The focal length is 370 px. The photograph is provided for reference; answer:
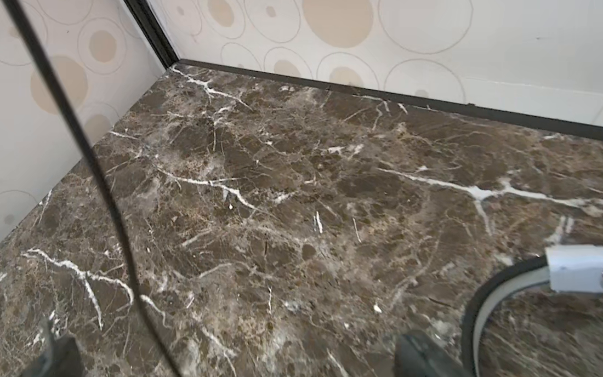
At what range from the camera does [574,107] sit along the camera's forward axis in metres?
0.436

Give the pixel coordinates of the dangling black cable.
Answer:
(86, 152)

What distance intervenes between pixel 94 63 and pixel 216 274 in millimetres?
505

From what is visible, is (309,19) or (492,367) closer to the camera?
(492,367)

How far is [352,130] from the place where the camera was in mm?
491

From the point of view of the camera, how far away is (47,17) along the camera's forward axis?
0.562 meters

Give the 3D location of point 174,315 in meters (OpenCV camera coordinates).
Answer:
(-0.144, 0.130, 0.409)

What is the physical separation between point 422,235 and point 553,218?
108 millimetres

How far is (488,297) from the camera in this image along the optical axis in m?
0.319

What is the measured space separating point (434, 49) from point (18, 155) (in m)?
0.691

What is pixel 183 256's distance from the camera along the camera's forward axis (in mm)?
449

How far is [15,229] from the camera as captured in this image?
564 mm

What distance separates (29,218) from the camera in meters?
0.570

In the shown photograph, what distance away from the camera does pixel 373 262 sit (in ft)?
1.281

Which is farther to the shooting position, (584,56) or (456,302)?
(584,56)

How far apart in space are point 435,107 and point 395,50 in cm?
8.6

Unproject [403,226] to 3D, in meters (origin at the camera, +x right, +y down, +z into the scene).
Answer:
(0.098, 0.032, 0.403)

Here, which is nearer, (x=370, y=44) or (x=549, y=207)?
(x=549, y=207)
